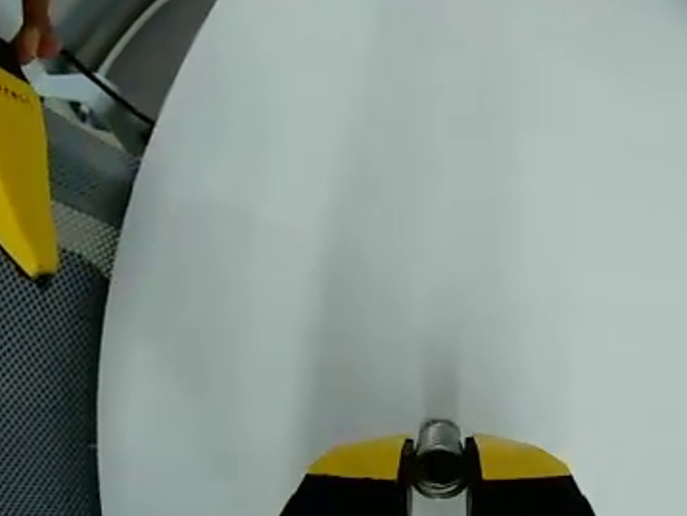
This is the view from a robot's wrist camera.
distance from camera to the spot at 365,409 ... 16 centimeters
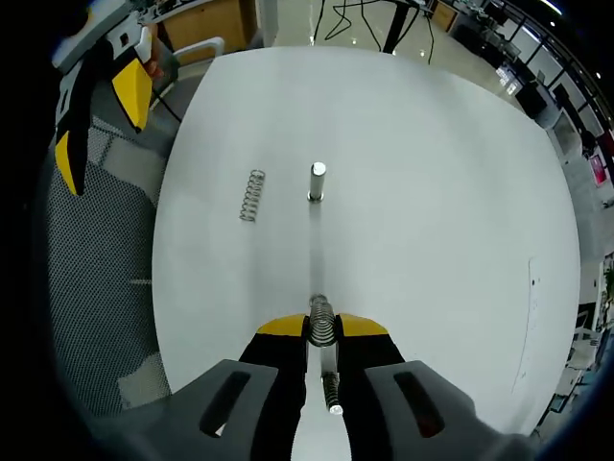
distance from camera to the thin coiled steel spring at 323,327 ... 11 centimeters
